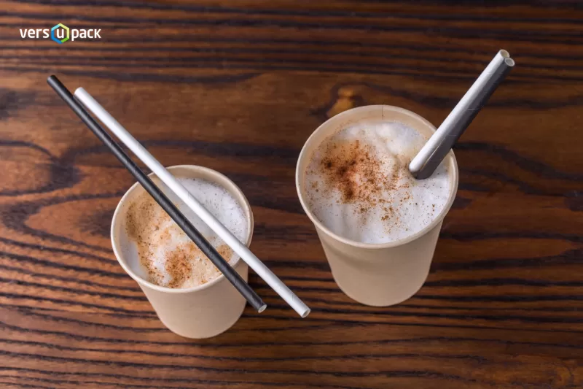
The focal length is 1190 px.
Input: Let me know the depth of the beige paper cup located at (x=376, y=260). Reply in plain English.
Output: The estimated depth of the beige paper cup located at (x=376, y=260) from the camera is 68.5cm.
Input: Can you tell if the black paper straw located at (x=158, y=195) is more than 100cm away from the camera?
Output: no
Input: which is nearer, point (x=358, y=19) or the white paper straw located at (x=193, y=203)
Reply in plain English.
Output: In this photo, of point (x=358, y=19) and the white paper straw located at (x=193, y=203), the one closer to the camera is the white paper straw located at (x=193, y=203).
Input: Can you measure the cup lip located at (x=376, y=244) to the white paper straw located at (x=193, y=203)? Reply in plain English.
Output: A straight line from the cup lip located at (x=376, y=244) to the white paper straw located at (x=193, y=203) would be 10.6cm long.
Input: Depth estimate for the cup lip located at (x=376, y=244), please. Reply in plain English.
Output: Looking through the camera, the cup lip located at (x=376, y=244) is about 66.2cm away.
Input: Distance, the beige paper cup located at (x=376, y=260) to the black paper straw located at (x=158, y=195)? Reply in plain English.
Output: Taking depth into account, the beige paper cup located at (x=376, y=260) and the black paper straw located at (x=158, y=195) are 13.0cm apart.
